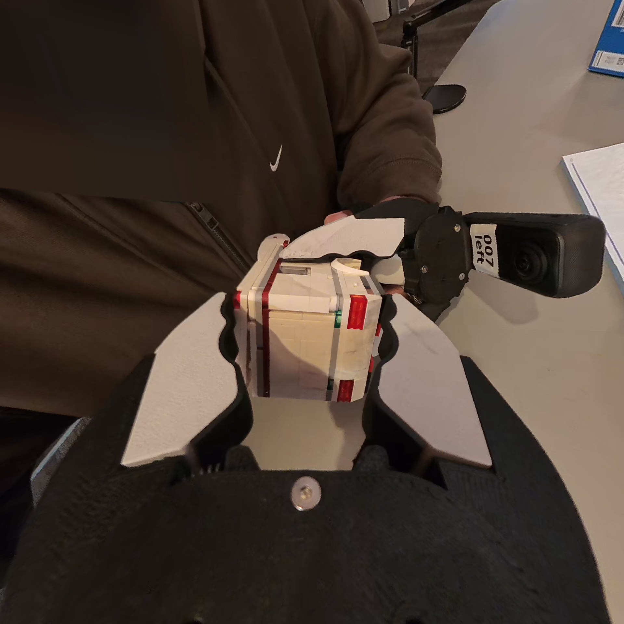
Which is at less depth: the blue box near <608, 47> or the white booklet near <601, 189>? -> The closer one is the white booklet.
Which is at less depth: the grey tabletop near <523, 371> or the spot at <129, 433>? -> The closer one is the spot at <129, 433>.
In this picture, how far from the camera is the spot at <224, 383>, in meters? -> It's about 0.077 meters away.
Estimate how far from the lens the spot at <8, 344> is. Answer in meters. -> It's about 0.201 meters away.
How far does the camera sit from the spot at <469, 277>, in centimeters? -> Close to 28.4 centimeters.
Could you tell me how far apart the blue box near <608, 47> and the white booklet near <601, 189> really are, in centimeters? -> About 19.5 centimeters, straight-line.
